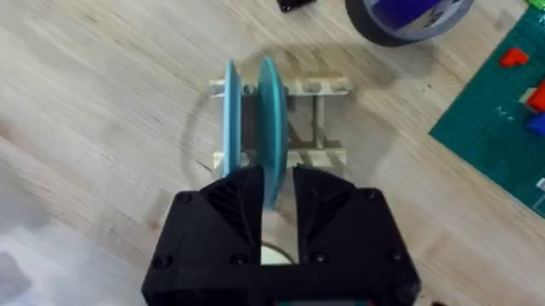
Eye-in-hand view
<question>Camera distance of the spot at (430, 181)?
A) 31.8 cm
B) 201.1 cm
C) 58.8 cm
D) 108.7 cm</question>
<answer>A</answer>
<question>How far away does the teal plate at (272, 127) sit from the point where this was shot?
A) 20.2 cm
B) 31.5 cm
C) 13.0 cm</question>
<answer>A</answer>
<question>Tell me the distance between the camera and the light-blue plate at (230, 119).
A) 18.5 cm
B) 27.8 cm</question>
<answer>A</answer>
